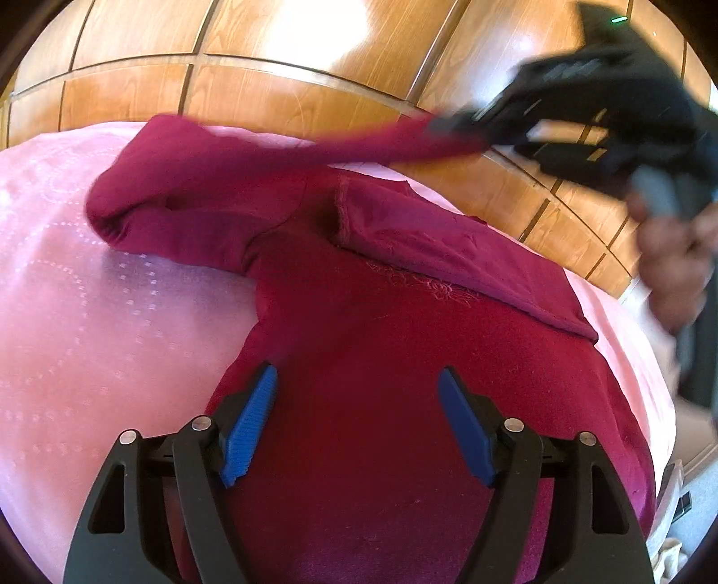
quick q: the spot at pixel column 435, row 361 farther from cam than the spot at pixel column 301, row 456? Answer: Yes.
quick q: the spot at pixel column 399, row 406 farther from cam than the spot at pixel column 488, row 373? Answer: No.
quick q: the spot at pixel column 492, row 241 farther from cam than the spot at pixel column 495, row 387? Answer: Yes.
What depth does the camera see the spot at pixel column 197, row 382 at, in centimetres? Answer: 9.8 cm.
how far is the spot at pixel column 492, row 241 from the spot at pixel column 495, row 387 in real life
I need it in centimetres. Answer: 19.9 cm.
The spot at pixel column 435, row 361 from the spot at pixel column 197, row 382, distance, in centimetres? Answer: 12.8 cm.
